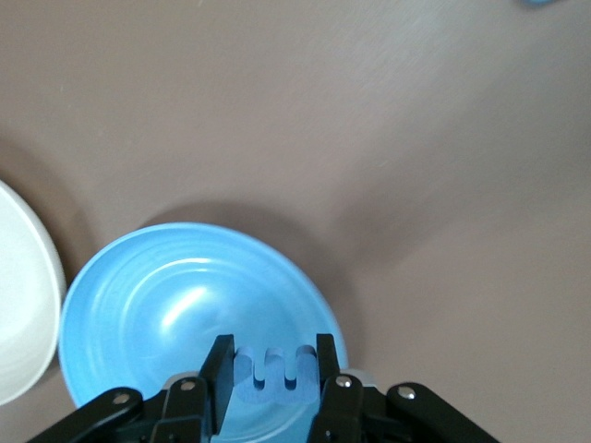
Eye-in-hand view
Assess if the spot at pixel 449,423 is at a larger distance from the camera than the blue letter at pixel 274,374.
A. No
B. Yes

A. No

